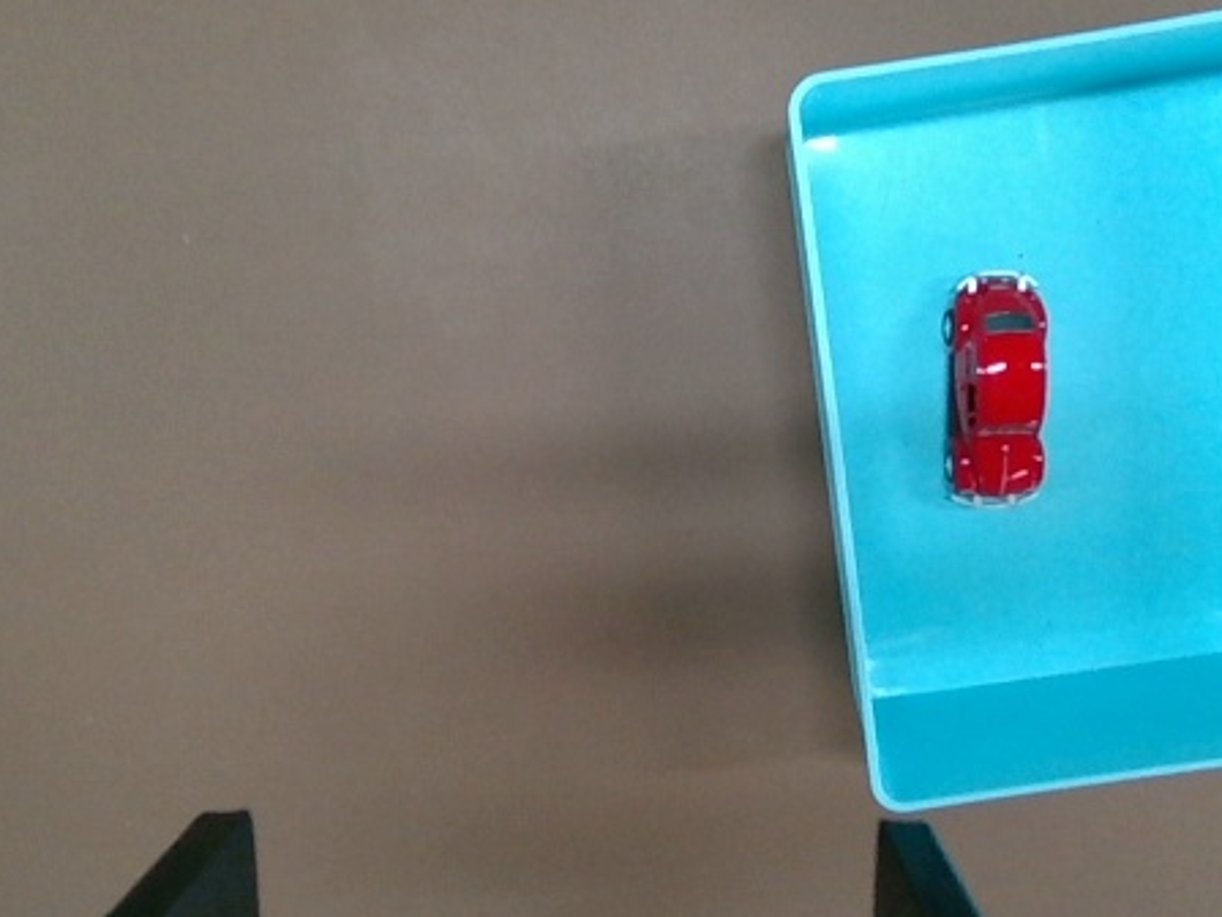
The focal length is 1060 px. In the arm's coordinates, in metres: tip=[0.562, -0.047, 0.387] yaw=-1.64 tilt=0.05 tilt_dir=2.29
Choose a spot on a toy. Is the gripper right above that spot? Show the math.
Toy: at (994, 328)
Where the gripper would land: (642, 465)
Gap right in the image ≈ 0.170 m
Gap up in the image ≈ 0.068 m
Image right, in the arm's axes = (cos(yaw), sin(yaw)) = (cos(-1.64), sin(-1.64)) = (-0.069, -0.998)
Image up, in the arm's axes = (-sin(yaw), cos(yaw)) = (0.998, -0.069)
Move = gap right × image right + gap up × image up = 0.170 × (-0.069, -0.998) + 0.068 × (0.998, -0.069) = (0.056, -0.174) m
Goal = tip + move = (0.562, -0.047) + (0.056, -0.174) = (0.618, -0.221) m
Distance to move = √(0.056² + (-0.174)²) = 0.183 m
Lined up (within 0.02 m)? 0.183 ≥ 0.02, so no
